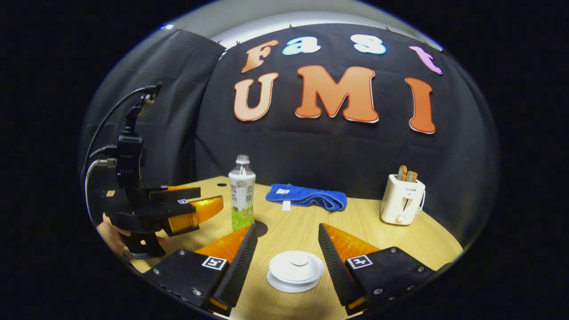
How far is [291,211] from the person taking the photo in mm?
482

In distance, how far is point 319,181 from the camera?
64.0cm

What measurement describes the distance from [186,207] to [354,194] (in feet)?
2.088

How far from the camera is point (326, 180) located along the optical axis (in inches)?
24.67

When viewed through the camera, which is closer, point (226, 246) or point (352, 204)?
point (226, 246)

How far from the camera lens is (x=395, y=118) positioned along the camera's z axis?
1.386ft

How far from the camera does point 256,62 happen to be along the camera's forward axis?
0.660m

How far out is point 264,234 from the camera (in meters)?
0.327

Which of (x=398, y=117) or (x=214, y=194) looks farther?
(x=214, y=194)

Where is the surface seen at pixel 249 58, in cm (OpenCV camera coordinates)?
(-24.5, -80.4, 67.9)

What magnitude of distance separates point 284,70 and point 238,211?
748 mm

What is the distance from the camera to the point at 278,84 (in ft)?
2.041

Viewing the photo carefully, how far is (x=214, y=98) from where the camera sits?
2.663 ft

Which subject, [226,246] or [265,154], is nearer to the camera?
[226,246]

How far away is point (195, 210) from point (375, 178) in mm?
636

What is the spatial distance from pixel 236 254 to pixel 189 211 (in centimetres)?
11.9

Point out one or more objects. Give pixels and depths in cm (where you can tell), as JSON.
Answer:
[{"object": "bottle", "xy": [242, 195], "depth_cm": 28.0}, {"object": "folded blue cloth", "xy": [306, 197], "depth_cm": 53.5}, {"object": "coaster", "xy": [262, 229], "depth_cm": 35.1}, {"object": "white teacup", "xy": [294, 271]}, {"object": "wooden table", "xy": [378, 230], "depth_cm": 31.4}, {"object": "white toaster", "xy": [402, 200], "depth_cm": 30.1}]

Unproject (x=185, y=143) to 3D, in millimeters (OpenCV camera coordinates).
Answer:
(-678, -154, 770)
